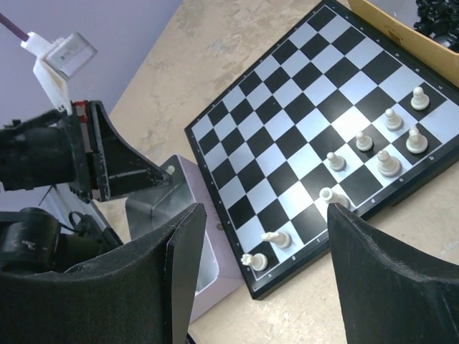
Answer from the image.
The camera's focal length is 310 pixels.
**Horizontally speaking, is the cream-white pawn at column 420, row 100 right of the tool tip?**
yes

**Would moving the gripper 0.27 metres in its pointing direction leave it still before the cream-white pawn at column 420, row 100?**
no

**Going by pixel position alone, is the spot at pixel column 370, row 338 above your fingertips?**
no

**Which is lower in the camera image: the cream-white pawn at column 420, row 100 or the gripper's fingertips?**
the gripper's fingertips

